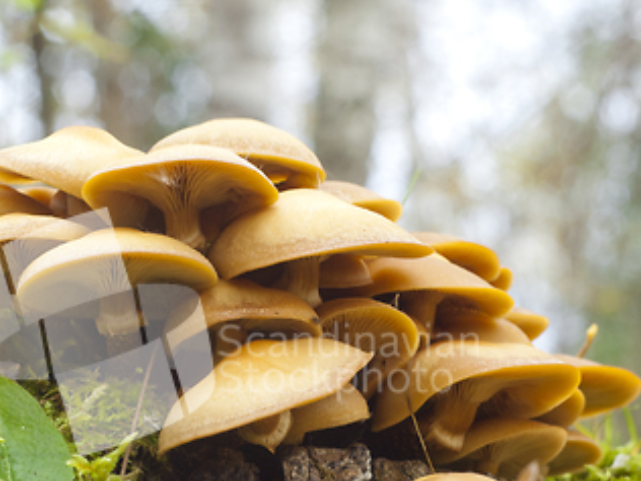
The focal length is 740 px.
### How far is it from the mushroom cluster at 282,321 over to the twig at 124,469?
I get 4.4 cm.

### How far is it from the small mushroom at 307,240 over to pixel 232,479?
I get 5.0 cm.

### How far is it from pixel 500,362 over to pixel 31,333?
I get 10.0 cm.

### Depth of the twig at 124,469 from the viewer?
About 14.2 cm from the camera.

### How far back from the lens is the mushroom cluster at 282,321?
The camera is 15.3 cm from the mushroom cluster at 282,321.

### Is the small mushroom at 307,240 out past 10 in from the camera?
No.

